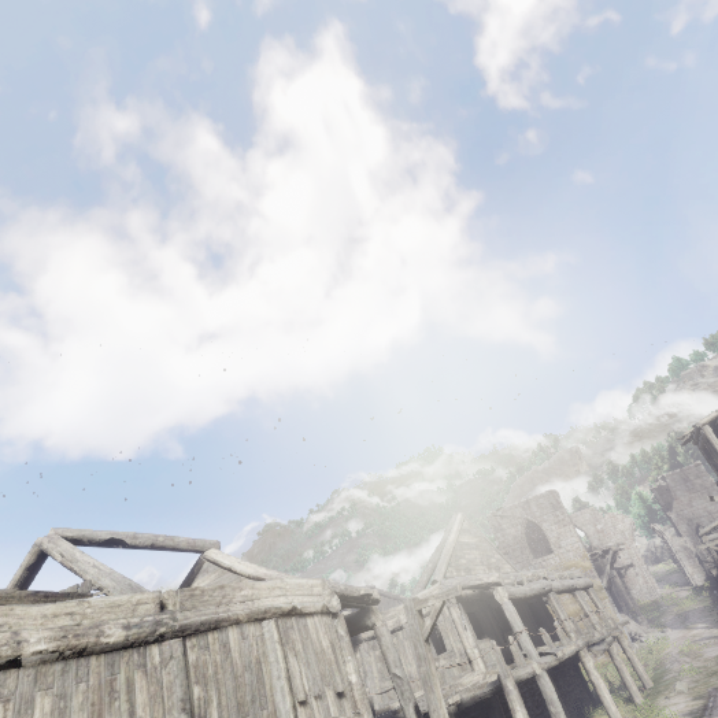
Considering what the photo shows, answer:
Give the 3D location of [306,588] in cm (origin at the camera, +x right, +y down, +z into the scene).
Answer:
(-129, 588, 1162)

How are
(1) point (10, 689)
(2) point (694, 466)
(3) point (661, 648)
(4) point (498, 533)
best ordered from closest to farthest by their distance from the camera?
1. (1) point (10, 689)
2. (3) point (661, 648)
3. (4) point (498, 533)
4. (2) point (694, 466)

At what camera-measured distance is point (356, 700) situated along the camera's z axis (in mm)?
10792

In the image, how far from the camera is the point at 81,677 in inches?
283

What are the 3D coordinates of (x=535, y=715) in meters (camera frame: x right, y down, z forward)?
(6.51, 13.01, 16.21)

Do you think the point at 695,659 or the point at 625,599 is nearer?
the point at 695,659

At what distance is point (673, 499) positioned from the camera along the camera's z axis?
49463mm

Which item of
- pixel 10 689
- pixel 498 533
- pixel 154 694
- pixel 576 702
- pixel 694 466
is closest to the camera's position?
pixel 10 689

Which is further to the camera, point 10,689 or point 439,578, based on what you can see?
point 439,578

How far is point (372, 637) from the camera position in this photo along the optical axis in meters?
18.6

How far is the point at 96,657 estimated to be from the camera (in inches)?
295

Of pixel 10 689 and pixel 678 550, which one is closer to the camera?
pixel 10 689

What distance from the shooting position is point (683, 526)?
4804cm

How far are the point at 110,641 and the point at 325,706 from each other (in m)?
5.13

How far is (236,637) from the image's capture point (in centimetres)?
943

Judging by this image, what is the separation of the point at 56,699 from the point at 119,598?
5.09ft

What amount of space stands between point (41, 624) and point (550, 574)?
2015 centimetres

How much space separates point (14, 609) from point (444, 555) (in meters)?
15.6

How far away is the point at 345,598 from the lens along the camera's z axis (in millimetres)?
12492

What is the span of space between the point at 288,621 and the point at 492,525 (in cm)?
2934

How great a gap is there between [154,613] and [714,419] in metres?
30.6

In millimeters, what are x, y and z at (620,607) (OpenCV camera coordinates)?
(29281, 27686, 48378)

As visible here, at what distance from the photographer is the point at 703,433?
25750mm
